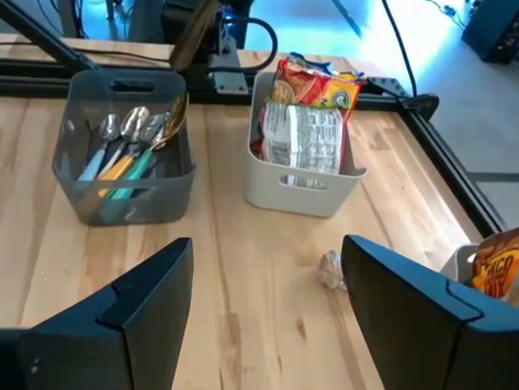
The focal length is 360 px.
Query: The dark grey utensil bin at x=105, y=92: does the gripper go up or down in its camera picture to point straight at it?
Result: Up.
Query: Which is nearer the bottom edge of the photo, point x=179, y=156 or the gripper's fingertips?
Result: The gripper's fingertips.
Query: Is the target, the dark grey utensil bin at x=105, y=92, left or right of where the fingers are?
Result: Left.
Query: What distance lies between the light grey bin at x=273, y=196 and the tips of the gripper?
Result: 31.7 cm.
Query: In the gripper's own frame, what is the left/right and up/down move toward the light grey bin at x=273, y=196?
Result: Right by 2.7 cm, then down by 9.4 cm.
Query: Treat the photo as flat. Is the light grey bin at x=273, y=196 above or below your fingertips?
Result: Above.
